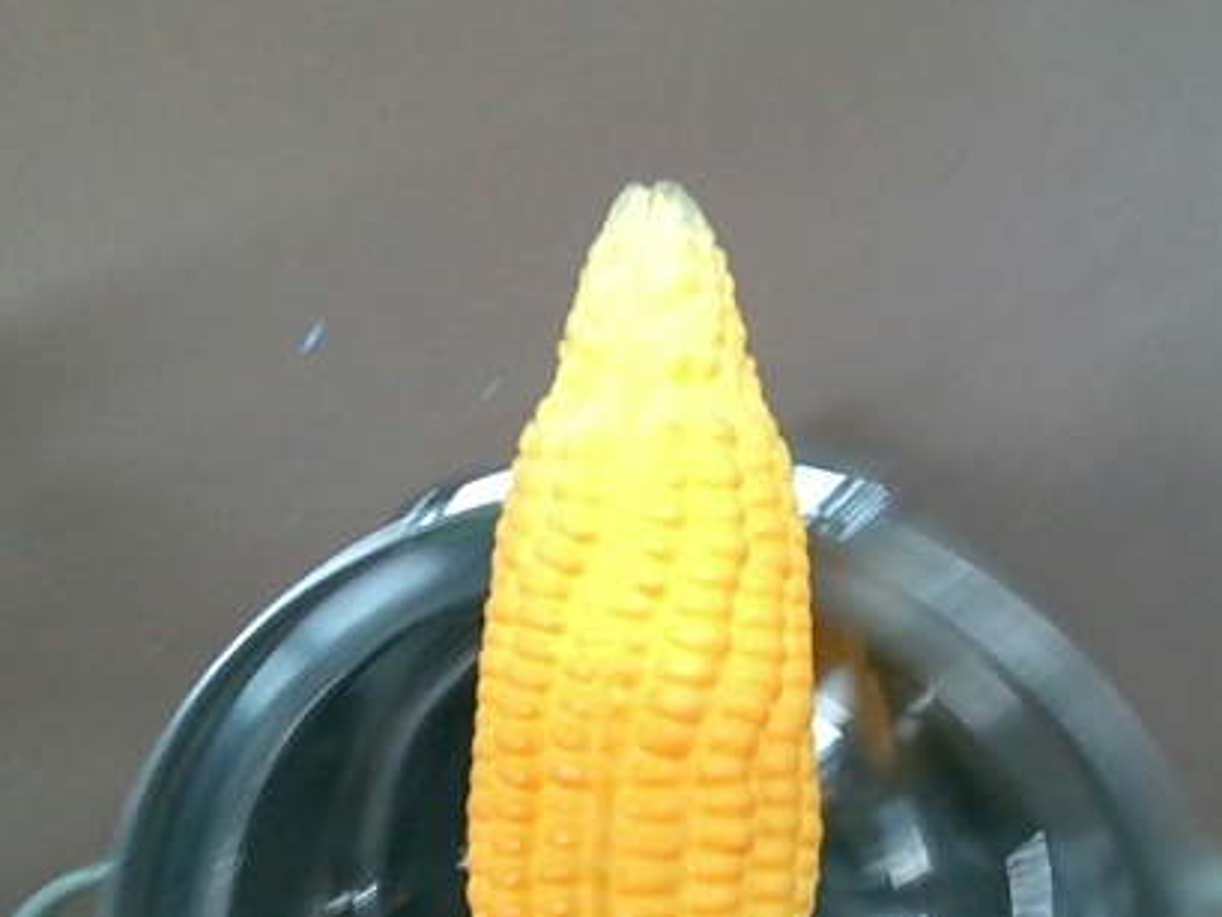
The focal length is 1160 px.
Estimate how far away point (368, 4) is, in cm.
36.0
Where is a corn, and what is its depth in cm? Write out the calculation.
Position in the image: (640, 813)
Opposite edges: (476, 752), (811, 752)
Apparent span = 811 − 476 = 335 px
Actual span ≈ 4.2 cm
Depth = focal length × actual span ÷ apparent span = 1160 × 4.2 ÷ 335 = 14.5 cm
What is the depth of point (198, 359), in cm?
37.7
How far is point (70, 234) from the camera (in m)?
0.38
